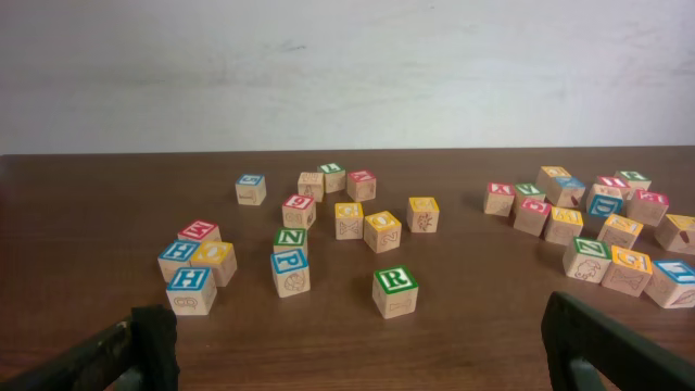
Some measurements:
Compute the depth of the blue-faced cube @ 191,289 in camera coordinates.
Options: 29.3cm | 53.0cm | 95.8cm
29.3cm
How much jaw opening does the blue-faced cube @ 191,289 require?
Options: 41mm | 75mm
41mm
